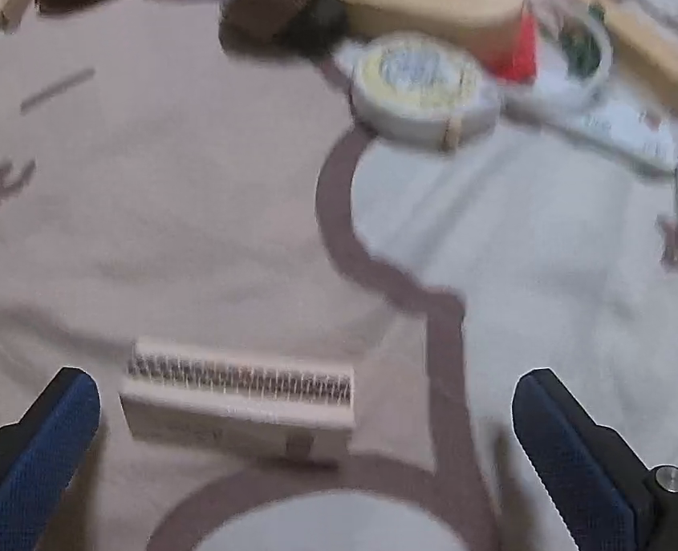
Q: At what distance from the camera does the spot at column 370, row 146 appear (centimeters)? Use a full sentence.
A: From the lens, the spot at column 370, row 146 is about 17.5 centimeters away.
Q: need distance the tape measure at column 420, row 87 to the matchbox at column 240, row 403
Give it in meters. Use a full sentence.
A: The direct distance between the tape measure at column 420, row 87 and the matchbox at column 240, row 403 works out to 0.130 meters.
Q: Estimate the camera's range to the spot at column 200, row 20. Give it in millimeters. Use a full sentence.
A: The range from the camera to the spot at column 200, row 20 is 205 millimeters.
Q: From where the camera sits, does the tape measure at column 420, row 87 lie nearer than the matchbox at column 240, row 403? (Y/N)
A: N
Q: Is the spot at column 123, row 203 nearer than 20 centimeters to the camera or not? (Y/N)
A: Y
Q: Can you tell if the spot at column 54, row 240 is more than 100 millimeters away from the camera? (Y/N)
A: Y
